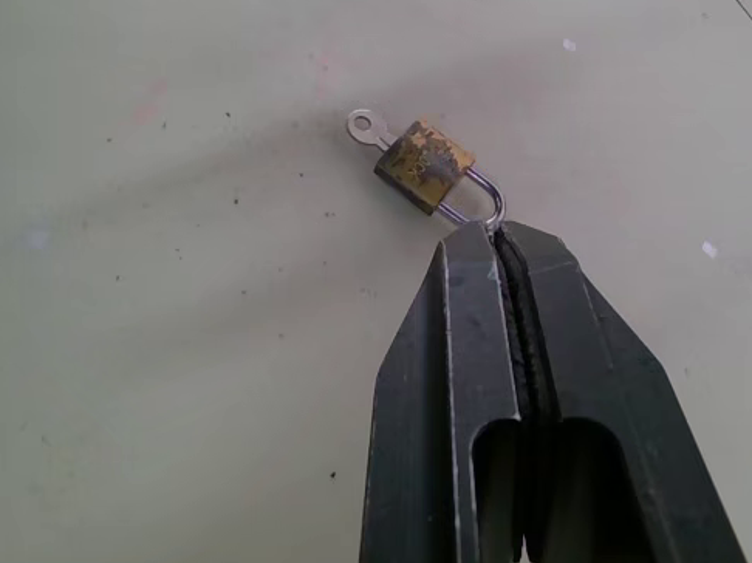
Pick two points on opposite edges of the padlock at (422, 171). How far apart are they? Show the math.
True span ≈ 2.1 cm
Opposite edges: (405, 196), (446, 138)
Apparent span = √((446 − 405)² + (196 − 138)²) = 71 px
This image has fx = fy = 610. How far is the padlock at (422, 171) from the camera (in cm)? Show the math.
Distance from the camera = focal length × true span ÷ apparent span = 610 × 2.1 ÷ 71 = 18.0 cm
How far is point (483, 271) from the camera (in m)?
0.076
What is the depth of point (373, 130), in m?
0.179
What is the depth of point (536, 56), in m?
0.203
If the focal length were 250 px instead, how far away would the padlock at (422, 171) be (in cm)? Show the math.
Distance from the camera = focal length × true span ÷ apparent span = 250 × 2.1 ÷ 71 = 7.4 cm
